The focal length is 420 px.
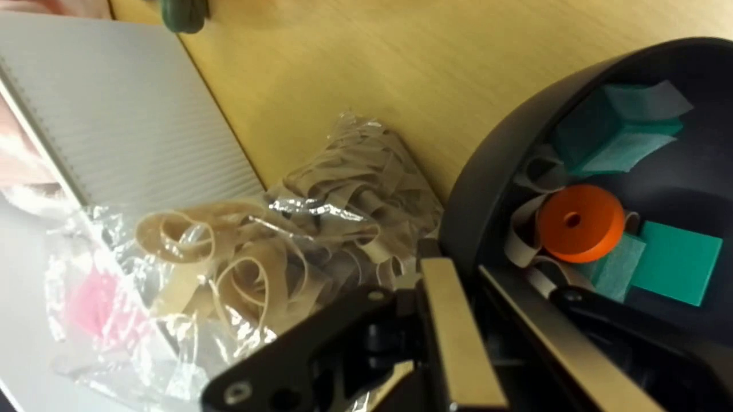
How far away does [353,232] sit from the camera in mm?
235

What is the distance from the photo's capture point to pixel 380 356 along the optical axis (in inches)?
4.50

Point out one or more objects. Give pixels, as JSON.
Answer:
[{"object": "orange disc", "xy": [589, 214]}]

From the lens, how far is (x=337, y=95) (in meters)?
0.331

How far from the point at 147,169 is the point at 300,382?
0.871 ft

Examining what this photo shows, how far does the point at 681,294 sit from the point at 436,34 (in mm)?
207

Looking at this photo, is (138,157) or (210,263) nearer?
(210,263)

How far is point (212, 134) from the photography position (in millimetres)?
359

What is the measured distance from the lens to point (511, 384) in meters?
0.084

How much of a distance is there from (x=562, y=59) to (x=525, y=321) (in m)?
0.220

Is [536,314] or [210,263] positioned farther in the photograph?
[210,263]

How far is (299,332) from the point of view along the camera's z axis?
0.323 ft

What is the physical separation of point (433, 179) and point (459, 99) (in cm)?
6.4

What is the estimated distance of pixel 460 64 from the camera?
286mm

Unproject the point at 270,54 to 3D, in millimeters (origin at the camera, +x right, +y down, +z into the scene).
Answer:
(-80, -125, 341)

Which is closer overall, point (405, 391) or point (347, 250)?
point (405, 391)

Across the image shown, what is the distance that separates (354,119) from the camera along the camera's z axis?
33.1 cm

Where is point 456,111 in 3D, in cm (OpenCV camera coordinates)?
(6.3, -6.9, 29.8)
